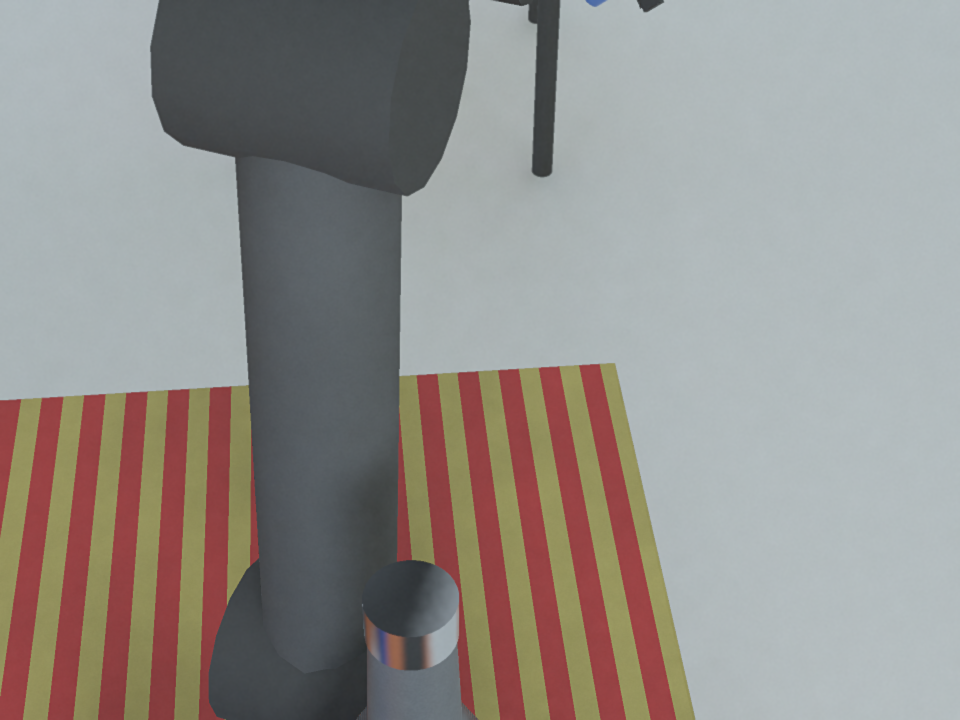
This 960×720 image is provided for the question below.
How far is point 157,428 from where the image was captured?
97.1cm

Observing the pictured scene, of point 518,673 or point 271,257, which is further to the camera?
point 518,673

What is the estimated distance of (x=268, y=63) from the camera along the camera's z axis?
462mm

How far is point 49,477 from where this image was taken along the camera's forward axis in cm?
94.2

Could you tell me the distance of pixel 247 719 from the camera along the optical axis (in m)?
0.649

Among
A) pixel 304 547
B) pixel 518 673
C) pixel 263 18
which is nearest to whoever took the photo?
pixel 263 18

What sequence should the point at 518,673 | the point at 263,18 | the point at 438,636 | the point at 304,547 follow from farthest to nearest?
the point at 518,673 > the point at 304,547 > the point at 438,636 > the point at 263,18

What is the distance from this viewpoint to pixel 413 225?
210.5 centimetres

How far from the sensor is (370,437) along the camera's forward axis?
562 mm

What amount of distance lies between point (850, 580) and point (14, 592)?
3.388 feet

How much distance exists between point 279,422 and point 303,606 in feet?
0.286

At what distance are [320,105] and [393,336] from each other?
10.9 cm

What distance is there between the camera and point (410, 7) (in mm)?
455

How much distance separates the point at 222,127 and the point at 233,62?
23 millimetres

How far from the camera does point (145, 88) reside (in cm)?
232.6

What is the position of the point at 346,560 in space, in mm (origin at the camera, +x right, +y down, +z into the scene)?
(-49, 73, 592)

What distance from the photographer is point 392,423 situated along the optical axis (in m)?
0.573

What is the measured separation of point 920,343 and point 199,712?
132.4 centimetres

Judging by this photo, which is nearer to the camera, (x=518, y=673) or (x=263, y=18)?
(x=263, y=18)

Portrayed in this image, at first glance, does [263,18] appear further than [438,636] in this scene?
No

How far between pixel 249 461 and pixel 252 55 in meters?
0.515

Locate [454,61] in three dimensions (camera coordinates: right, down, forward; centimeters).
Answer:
(-0.8, -9.2, 50.2)

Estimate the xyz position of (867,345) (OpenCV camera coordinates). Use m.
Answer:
(0.463, -0.017, 1.947)
